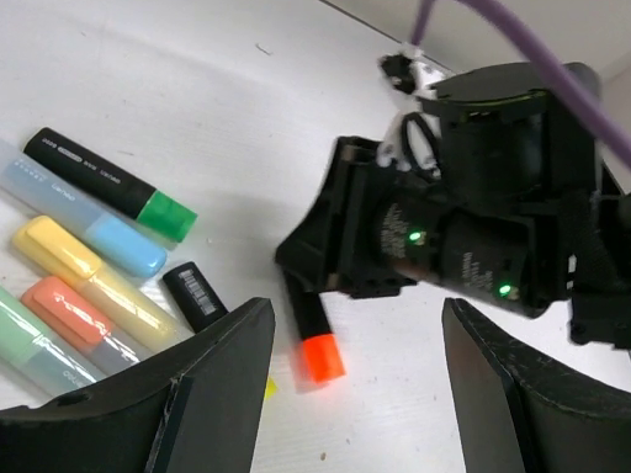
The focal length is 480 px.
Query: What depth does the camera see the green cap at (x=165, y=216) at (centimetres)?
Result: Maybe 31.7 centimetres.
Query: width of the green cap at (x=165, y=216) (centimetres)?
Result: 3.0 centimetres, roughly.
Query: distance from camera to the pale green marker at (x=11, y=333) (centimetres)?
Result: Depth: 24.0 centimetres.
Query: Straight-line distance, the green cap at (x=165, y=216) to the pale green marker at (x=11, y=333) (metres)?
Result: It comes to 0.110 metres.
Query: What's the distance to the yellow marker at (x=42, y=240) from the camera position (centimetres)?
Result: The camera is 26.4 centimetres from the yellow marker at (x=42, y=240).
